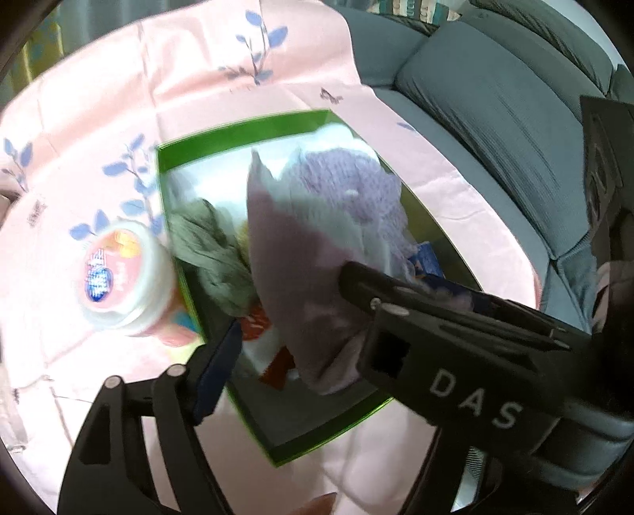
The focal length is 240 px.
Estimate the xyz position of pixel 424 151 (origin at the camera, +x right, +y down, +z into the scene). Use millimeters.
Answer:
(210, -210, 409)

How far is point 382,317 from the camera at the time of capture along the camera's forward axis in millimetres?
63

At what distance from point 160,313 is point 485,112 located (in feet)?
2.287

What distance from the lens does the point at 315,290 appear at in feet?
0.435

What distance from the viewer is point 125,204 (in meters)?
0.228

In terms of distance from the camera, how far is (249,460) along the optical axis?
0.142m

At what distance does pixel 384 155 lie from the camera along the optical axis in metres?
0.360

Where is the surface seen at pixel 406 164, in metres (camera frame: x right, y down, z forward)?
(0.148, -0.156, 0.364)

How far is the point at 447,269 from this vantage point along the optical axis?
0.203m

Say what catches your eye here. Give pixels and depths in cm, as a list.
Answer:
- fuzzy two-sided towel (293, 277): 13.0 cm
- round white-lidded tub (123, 277): 9.4 cm
- crumpled olive rag (214, 246): 14.4 cm

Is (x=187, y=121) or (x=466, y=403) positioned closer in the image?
(x=466, y=403)

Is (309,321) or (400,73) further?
(400,73)

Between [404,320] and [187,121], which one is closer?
[404,320]

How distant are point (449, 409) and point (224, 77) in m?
0.559

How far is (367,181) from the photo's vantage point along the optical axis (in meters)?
0.164

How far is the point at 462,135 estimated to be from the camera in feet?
1.586

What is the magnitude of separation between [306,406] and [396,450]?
0.106m

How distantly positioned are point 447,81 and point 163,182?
2.242 feet
